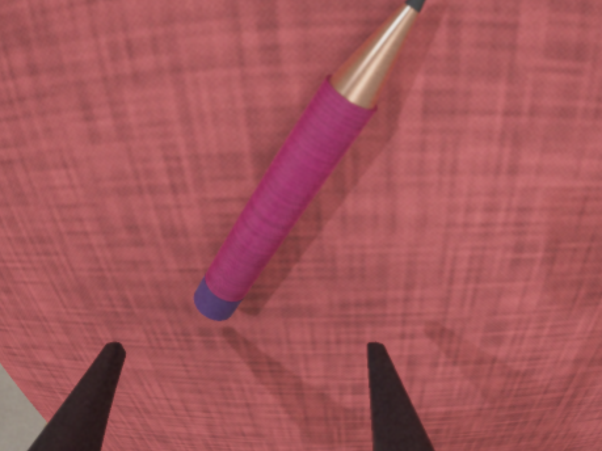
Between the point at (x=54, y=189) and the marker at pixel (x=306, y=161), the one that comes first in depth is the marker at pixel (x=306, y=161).
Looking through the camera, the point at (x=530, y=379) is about 20.7 cm away.
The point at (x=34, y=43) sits 12.8 cm from the camera.
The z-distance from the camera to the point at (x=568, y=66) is 12.0 cm.
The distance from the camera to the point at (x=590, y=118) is 12.8 cm.
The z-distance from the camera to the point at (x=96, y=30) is 12.5 cm.
